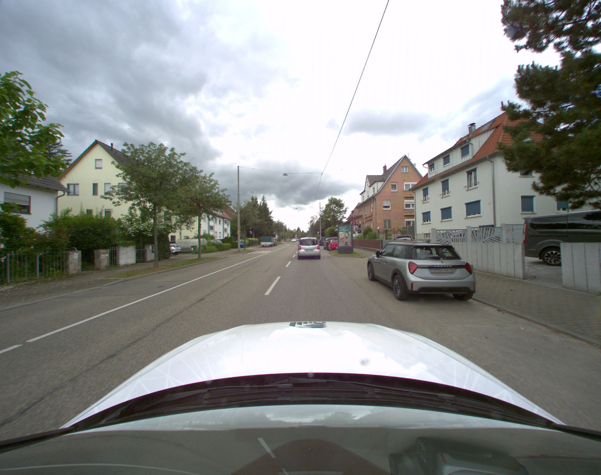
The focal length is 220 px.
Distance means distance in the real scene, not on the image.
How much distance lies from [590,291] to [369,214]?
3539 cm

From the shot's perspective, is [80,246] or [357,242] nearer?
[80,246]

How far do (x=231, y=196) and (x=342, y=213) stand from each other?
2010 inches

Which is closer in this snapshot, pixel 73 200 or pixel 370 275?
pixel 370 275

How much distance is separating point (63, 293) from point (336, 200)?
206 ft

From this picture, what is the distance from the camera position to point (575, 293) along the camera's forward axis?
5311mm

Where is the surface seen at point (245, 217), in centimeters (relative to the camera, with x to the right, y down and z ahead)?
(-776, -235, 2937)

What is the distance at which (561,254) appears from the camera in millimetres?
5967

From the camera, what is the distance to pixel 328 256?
1841 centimetres

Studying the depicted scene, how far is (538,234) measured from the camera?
29.4 feet

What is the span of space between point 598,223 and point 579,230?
1.50ft

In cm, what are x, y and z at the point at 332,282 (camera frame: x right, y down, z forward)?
(94, 155, 764)

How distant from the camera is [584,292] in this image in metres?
5.40

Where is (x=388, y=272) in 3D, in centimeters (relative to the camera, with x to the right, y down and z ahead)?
(227, 97, 610)

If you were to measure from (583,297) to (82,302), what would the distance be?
39.7ft

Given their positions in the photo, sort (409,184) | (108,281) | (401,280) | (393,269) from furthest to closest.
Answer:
(409,184)
(108,281)
(393,269)
(401,280)

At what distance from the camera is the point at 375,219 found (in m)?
36.6

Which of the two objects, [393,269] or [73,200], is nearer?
[393,269]

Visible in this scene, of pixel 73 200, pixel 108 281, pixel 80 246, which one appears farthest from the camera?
pixel 73 200

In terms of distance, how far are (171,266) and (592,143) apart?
1606 cm

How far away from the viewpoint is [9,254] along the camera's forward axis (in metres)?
8.22

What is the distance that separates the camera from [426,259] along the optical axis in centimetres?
522

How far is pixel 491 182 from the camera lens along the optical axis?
18.1m
